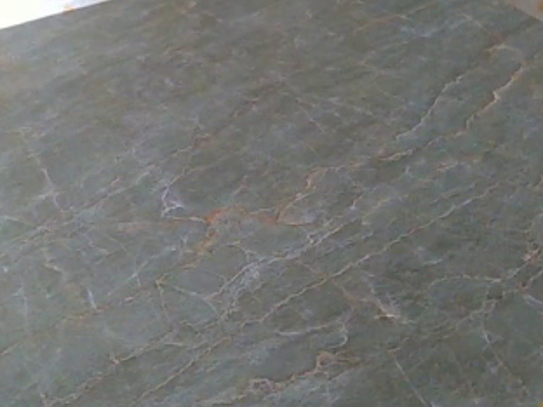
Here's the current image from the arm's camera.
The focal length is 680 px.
Prompt: In this picture, how far from the camera is pixel (206,289)? Roughly is fine. Tell me briefly.
Response: Around 248 millimetres.

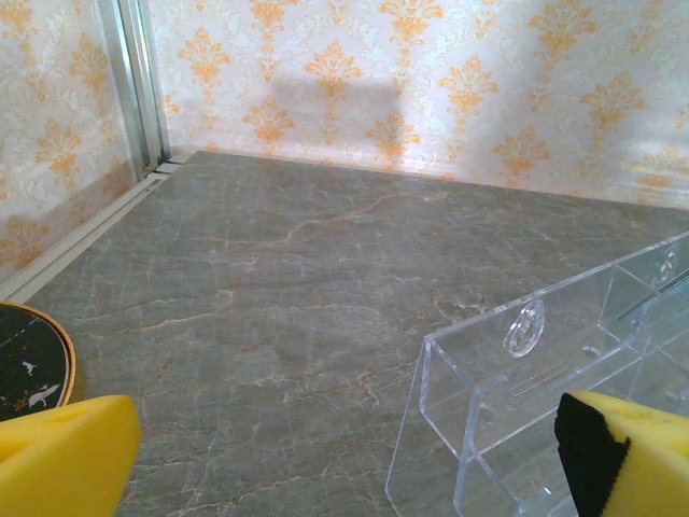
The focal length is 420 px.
Prompt: In this picture, how far from the camera is pixel (261,236)? Roughly is fine. Tell me briefly.
Response: Around 353 millimetres.

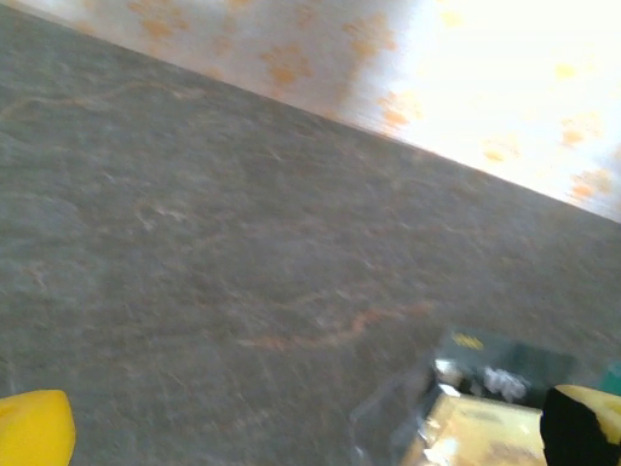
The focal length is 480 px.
Prompt: In this picture, how far from the camera is pixel (329,260)? Roughly is fine. Tell me briefly.
Response: Around 403 millimetres.

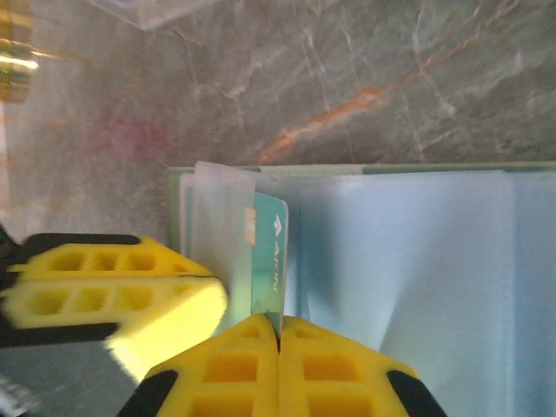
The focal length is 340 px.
Prompt: In this picture, how far from the camera is pixel (140,77)? Roughly is fine. Tell me briefly.
Response: Around 185 millimetres.

